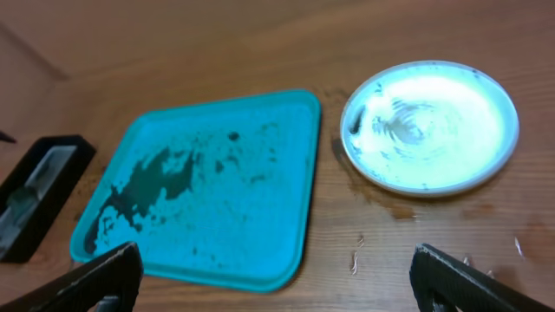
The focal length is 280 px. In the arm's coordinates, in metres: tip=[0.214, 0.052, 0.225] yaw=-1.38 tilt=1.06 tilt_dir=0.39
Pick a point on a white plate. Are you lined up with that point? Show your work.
White plate: at (430, 118)
Spot straight below the gripper: below the image
Offset right in the image ≈ 0.126 m
Offset up in the image ≈ 0.215 m
Image right, in the arm's axes = (cos(yaw), sin(yaw)) = (cos(-1.38), sin(-1.38)) = (0.190, -0.982)
Image up, in the arm's axes = (-sin(yaw), cos(yaw)) = (0.982, 0.190)
Move = offset right × image right + offset up × image up = 0.126 × (0.190, -0.982) + 0.215 × (0.982, 0.190) = (0.235, -0.083) m
New position = tip + move = (0.214, 0.052) + (0.235, -0.083) = (0.449, -0.031) m
Distance to move = √(0.235² + (-0.083)²) = 0.249 m
Lined up (within 0.02 m)? 0.249 ≥ 0.02, so no
